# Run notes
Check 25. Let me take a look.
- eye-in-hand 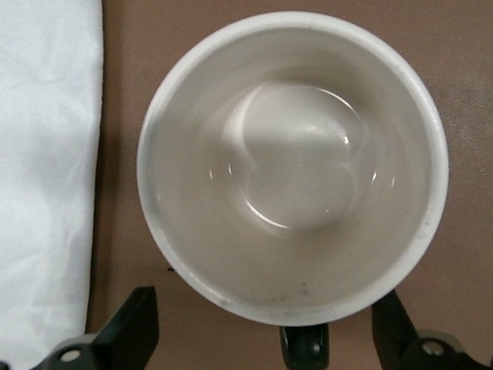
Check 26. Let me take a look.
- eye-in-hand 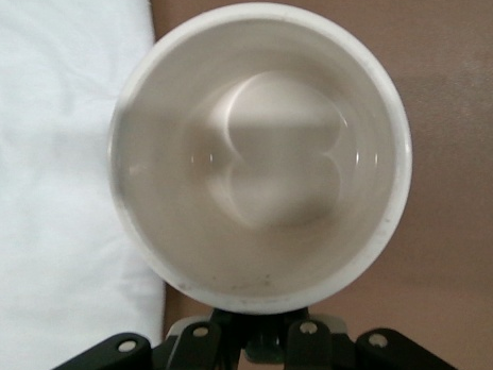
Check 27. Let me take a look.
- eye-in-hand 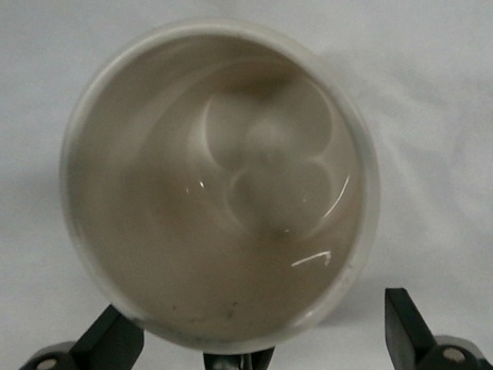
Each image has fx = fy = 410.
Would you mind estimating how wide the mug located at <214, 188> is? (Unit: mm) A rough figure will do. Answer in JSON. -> {"value_mm": 114}
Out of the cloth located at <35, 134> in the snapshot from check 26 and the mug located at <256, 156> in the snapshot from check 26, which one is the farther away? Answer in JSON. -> {"value": "cloth"}
